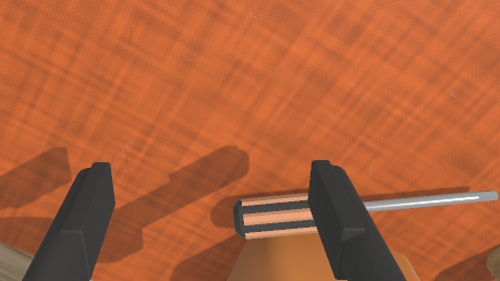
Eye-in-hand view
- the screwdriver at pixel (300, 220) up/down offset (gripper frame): Down by 4.1 centimetres
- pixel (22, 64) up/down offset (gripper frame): Up by 3.5 centimetres
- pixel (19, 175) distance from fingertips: 11.7 centimetres
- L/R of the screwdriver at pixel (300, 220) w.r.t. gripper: Right
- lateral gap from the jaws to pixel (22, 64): Left by 9.0 centimetres
